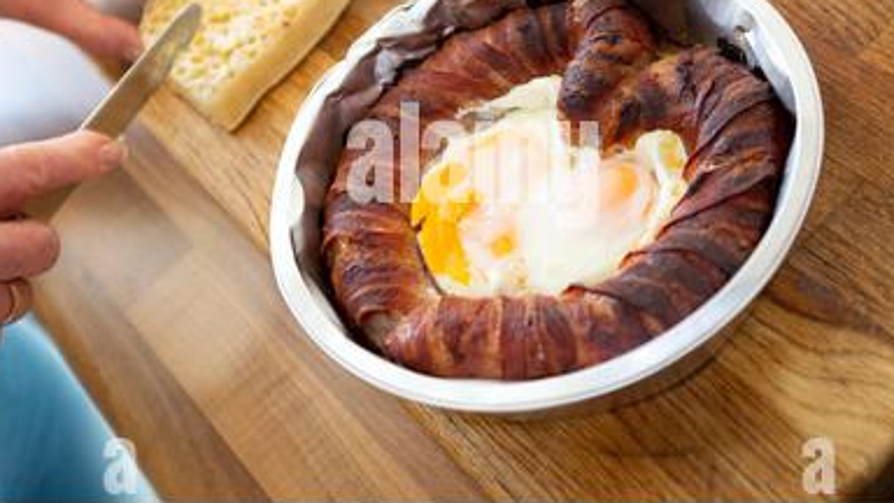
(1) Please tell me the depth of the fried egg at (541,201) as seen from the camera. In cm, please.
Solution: Close to 57.3cm.
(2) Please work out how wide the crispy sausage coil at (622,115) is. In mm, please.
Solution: Maybe 172mm.
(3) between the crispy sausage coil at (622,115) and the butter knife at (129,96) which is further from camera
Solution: The farther one is the butter knife.
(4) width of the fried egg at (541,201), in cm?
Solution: Probably around 10.1cm.
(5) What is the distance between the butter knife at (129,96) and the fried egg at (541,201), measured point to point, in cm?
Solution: Roughly 20.4cm in a straight line.
